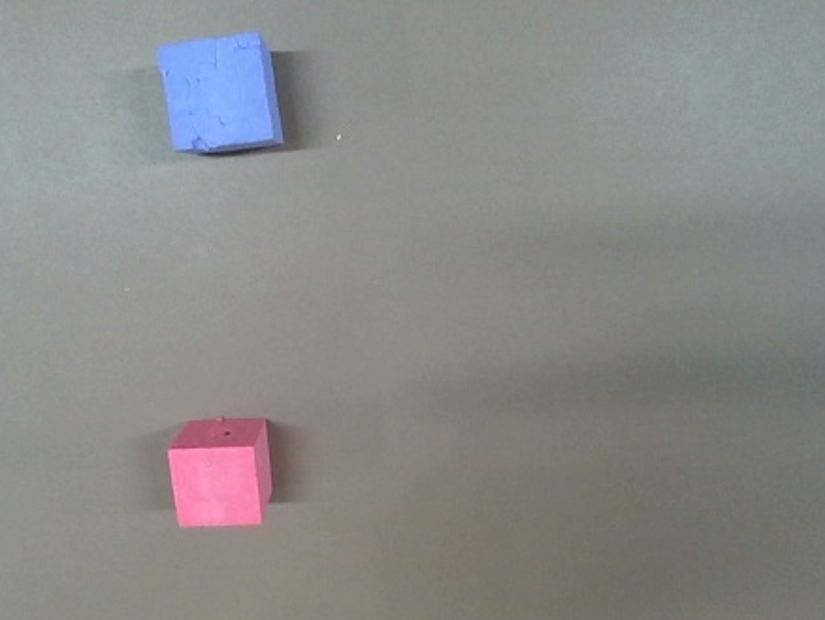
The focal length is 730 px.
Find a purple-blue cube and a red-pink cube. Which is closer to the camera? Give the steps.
Purple-blue cube: pixel (221, 83), depth ≈ 42.8 cm
Red-pink cube: pixel (215, 455), depth ≈ 50.1 cm
Comparison: 42.8 < 50.1
Closer: purple-blue cube
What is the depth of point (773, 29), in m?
0.47
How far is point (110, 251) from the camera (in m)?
0.52
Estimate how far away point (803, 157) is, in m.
0.49
